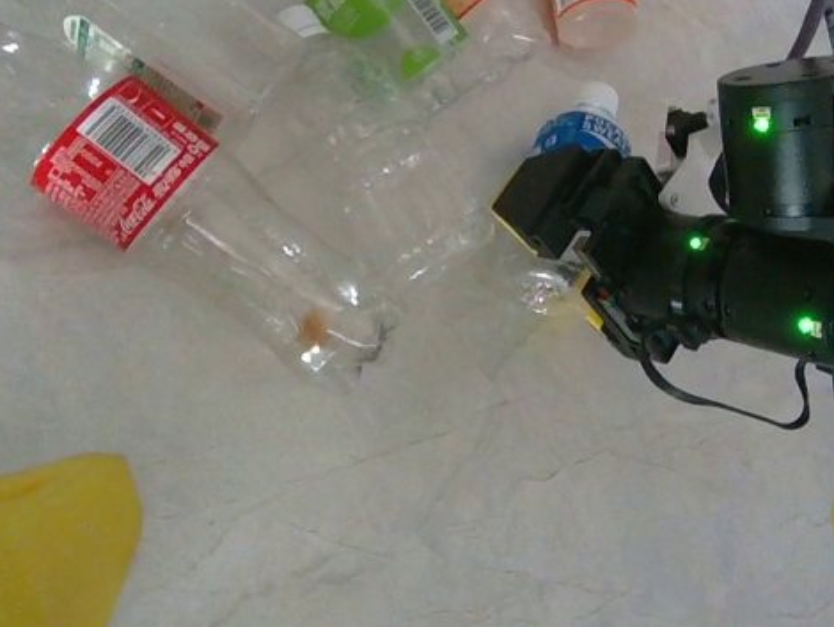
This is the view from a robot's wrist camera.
Imagine arms parked at each side of the frame. Which arm, left or right, would need to stretch more to reach the red-label bottle at (119, 162)? Return JSON. Answer: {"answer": "right"}
If this image is rotated 90 degrees counterclockwise, would the red-label bottle at (119, 162) end up below or above the gripper? Return JSON. Answer: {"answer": "below"}
